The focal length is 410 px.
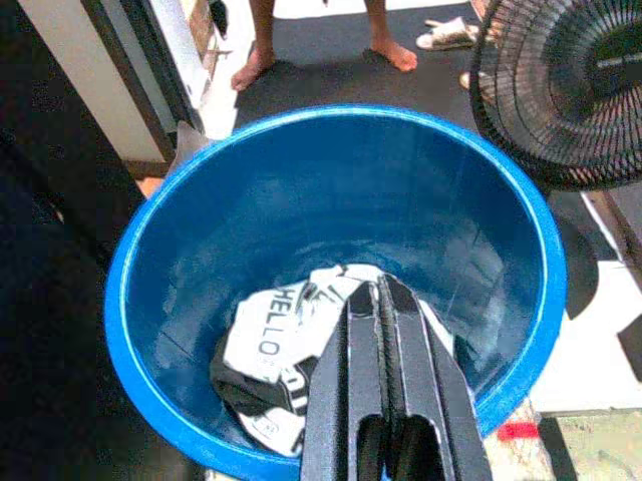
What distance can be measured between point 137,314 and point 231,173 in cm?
13.9

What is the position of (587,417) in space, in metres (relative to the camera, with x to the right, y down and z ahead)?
(0.404, 0.274, 0.625)

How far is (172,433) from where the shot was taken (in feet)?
0.662

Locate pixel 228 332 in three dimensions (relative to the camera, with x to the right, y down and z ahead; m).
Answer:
(-0.095, 0.091, 0.402)

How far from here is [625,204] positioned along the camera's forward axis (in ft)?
2.669

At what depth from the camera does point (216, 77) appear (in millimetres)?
1371

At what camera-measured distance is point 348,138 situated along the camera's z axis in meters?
0.360

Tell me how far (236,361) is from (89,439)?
127 mm

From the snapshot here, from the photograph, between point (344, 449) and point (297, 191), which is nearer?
point (344, 449)

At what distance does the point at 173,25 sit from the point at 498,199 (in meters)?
1.040

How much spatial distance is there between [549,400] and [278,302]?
1.611ft

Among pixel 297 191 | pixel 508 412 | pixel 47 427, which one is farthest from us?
pixel 297 191

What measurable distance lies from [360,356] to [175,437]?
0.541ft

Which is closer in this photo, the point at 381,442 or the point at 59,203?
the point at 381,442

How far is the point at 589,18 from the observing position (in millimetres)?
421

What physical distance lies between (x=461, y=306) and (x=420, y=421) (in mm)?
340

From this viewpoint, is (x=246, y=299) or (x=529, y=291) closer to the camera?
(x=529, y=291)

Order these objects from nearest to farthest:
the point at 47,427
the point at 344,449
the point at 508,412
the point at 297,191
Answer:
the point at 344,449
the point at 508,412
the point at 47,427
the point at 297,191

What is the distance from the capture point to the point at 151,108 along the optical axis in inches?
37.12

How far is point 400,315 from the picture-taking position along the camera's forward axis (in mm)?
88

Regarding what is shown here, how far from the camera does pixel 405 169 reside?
0.365 meters

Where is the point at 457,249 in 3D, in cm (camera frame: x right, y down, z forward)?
(12.2, 0.9, 37.3)

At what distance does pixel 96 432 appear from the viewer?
1.097ft
